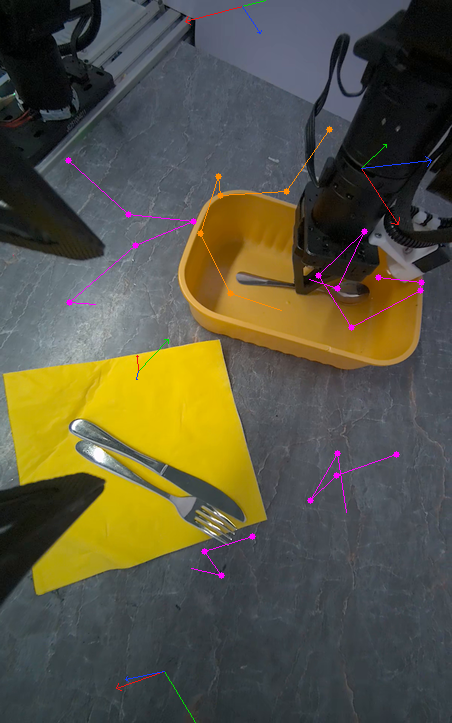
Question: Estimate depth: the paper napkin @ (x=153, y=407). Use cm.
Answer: 27.0 centimetres.

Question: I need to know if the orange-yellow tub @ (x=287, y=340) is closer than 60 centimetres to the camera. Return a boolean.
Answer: True

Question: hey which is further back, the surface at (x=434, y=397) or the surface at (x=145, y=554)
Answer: The surface at (x=434, y=397).

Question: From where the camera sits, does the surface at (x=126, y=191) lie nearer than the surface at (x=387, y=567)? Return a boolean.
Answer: False

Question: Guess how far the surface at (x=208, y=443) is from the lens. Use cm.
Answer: 26.9 centimetres.

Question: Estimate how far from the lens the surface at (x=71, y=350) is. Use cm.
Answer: 27.4 centimetres.

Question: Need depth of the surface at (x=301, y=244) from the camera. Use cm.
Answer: 24.3 centimetres.

